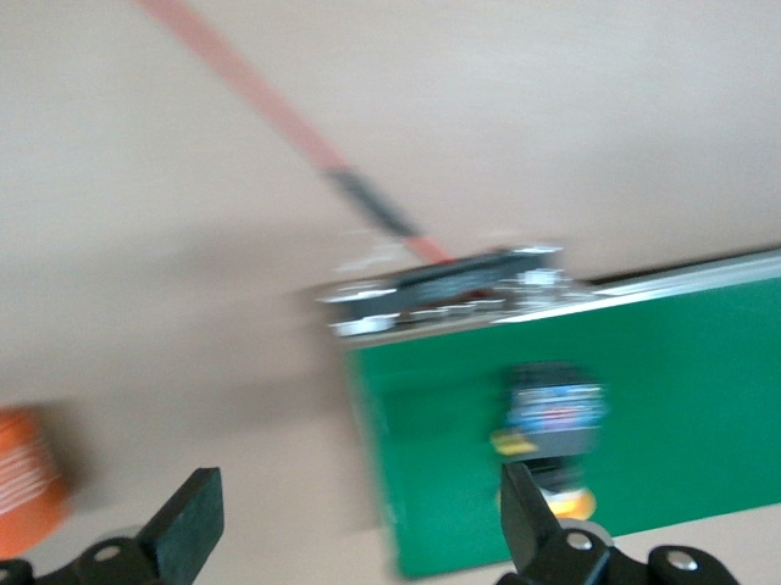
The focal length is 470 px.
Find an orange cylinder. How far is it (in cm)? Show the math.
Pixel: (33, 492)
Edge pixels: (34, 412), (34, 545)
Apparent size = 545 − 412 = 133 px
Real size ≈ 7.9 cm
Depth = focal length × real size / apparent size = 470 × 7.9 / 133 = 27.9 cm
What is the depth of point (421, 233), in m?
0.290
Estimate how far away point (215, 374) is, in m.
0.304
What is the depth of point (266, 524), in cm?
34.0
